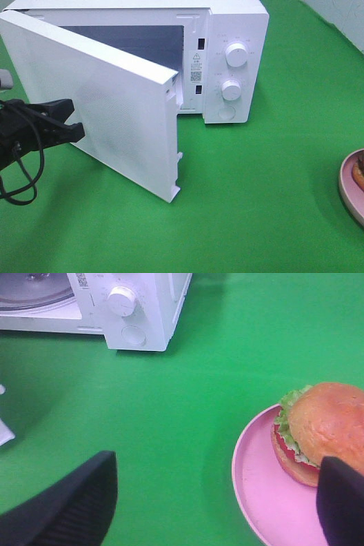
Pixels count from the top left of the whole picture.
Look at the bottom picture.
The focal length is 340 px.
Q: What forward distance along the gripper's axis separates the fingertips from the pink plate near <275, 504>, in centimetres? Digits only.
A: 19.2
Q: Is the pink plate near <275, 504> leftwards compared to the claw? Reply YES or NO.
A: NO.
